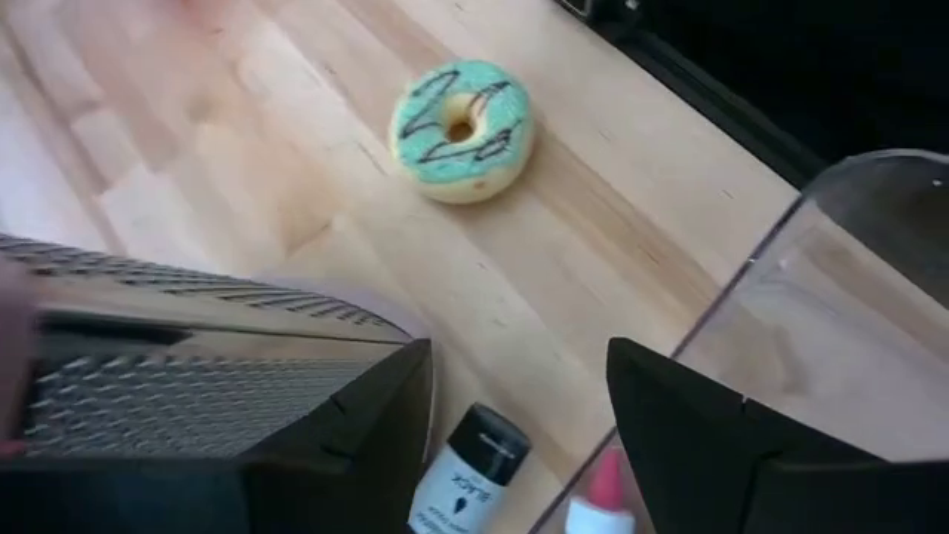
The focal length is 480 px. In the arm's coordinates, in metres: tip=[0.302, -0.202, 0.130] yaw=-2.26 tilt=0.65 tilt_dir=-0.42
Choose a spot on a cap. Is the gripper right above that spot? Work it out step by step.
Cap: pixel (490, 442)
Going straight down, the gripper lands at: (556, 383)
Gap right in the picture ≈ -0.029 m
Gap up in the picture ≈ -0.026 m
Picture right, in the arm's axes = (cos(yaw), sin(yaw)) = (cos(-2.26), sin(-2.26)) = (-0.636, -0.772)
Picture up, in the arm's axes = (-sin(yaw), cos(yaw)) = (0.772, -0.636)
Move = gap right × picture right + gap up × picture up = -0.029 × (-0.636, -0.772) + (-0.026) × (0.772, -0.636) = (-0.002, 0.039) m
New position = tip + move = (0.302, -0.202) + (-0.002, 0.039) = (0.300, -0.163) m
Length of the move = √((-0.002)² + 0.039²) = 0.039 m
Lined up (within 0.02 m)? 0.039 ≥ 0.02, so no
